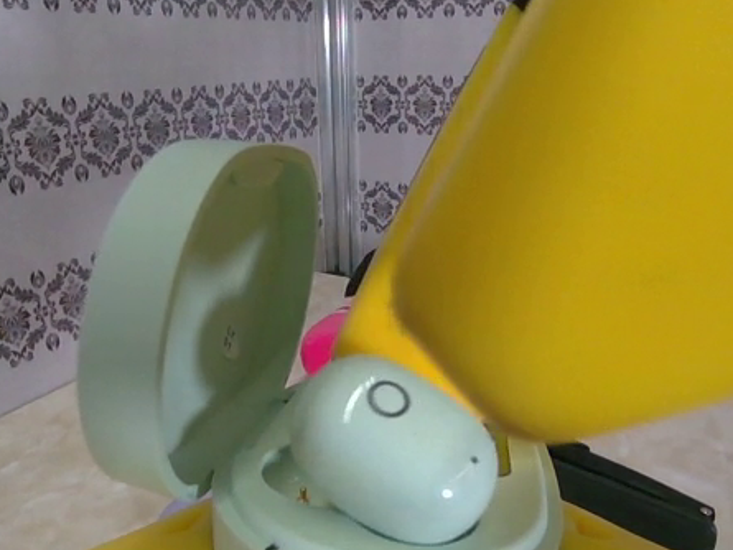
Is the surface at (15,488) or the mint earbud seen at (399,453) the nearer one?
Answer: The mint earbud seen at (399,453), I think.
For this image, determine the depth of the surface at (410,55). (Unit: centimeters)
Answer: Its depth is about 78.9 centimeters.
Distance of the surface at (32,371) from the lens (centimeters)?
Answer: Looks like 53.7 centimeters.
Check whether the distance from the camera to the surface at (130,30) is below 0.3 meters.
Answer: No.
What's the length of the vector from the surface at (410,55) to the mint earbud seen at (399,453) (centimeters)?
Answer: Best guess: 78.5 centimeters.
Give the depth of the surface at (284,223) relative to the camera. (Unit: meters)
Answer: Estimated at 0.099 meters.
